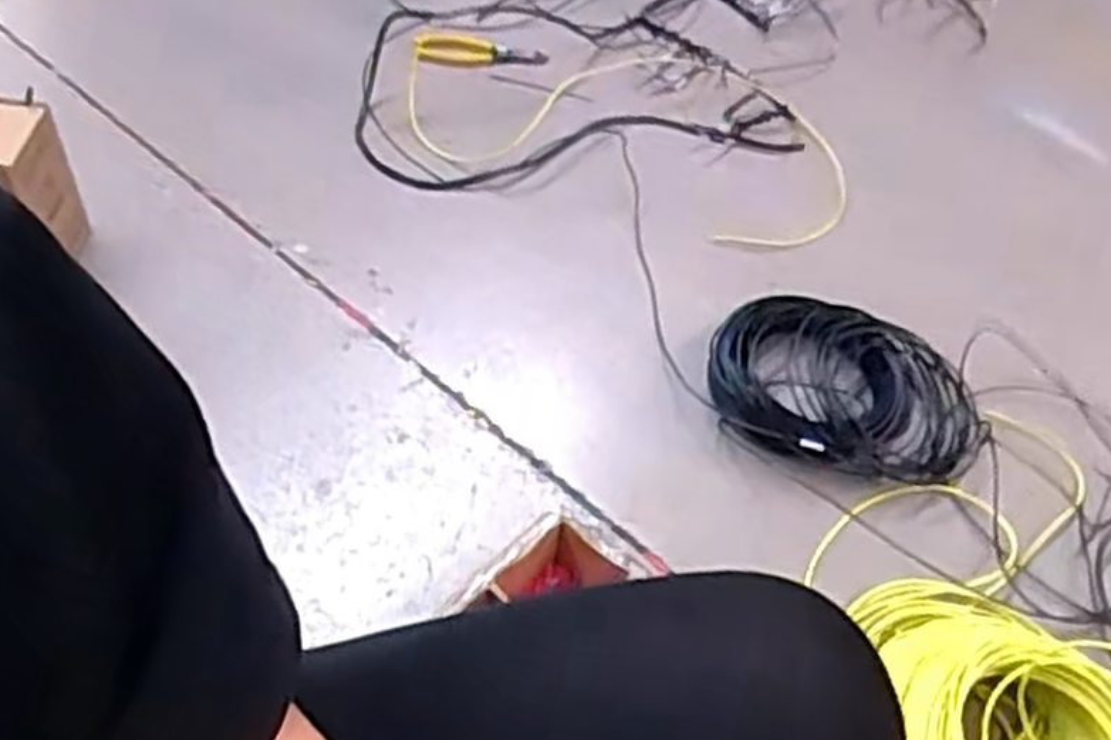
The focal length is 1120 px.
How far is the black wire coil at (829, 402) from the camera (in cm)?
109.3
